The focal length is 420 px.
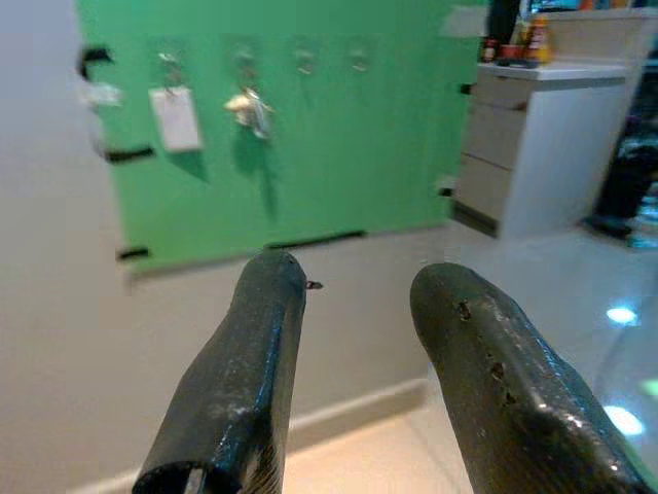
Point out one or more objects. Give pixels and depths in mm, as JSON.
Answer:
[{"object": "white tag", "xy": [178, 116], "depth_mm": 529}]

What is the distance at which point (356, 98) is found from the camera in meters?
0.619

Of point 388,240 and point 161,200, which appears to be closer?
point 161,200

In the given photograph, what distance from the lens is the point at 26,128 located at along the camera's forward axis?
0.489 m

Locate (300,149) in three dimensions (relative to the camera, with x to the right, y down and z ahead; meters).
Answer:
(-0.040, -0.136, 0.621)

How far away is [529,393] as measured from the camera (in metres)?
0.060

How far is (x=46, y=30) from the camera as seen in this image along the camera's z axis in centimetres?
45.7

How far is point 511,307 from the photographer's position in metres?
0.075

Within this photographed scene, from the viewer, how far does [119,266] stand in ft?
1.974

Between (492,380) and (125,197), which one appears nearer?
(492,380)

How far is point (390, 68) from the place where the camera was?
619 mm

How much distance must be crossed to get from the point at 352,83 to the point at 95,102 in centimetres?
33.7

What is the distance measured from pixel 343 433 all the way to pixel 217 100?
0.769 metres

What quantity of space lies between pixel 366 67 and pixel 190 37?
243mm

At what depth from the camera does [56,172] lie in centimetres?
51.9

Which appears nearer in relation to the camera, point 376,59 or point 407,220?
point 376,59

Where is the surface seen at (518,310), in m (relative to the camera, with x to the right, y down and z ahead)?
(0.034, 0.012, 0.075)

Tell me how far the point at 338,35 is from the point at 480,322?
1.901 feet
